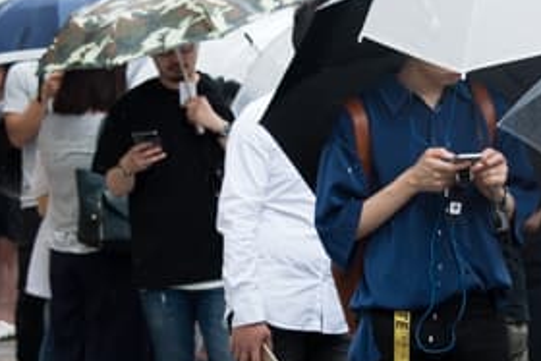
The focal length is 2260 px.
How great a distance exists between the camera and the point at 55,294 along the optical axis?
983cm

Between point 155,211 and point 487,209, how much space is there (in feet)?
7.98

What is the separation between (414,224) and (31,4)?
4673 millimetres

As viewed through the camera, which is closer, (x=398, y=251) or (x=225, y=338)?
(x=398, y=251)

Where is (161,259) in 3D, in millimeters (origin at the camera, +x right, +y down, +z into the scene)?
(-395, 287, 8174)

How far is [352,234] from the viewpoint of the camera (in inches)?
234

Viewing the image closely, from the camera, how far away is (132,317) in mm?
9481

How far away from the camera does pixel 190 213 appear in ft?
27.1

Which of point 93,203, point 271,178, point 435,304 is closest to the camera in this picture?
point 435,304

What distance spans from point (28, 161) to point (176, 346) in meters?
2.91

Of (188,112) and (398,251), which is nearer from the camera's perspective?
(398,251)

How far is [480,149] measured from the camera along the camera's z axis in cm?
609

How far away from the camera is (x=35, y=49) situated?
10.1 meters

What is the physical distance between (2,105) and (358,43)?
5.44 meters

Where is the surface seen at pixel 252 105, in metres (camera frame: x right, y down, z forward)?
(-0.06, -0.24, 7.27)

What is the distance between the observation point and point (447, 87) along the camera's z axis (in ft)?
20.1

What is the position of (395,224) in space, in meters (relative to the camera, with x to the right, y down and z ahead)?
(0.33, 0.12, 5.96)

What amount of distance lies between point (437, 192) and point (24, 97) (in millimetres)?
5301

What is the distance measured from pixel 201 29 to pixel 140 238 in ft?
3.00

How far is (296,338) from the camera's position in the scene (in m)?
7.01

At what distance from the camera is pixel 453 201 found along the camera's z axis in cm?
597

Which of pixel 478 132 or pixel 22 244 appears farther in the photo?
pixel 22 244

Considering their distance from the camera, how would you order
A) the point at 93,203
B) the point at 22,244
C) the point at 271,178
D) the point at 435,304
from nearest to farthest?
the point at 435,304, the point at 271,178, the point at 93,203, the point at 22,244
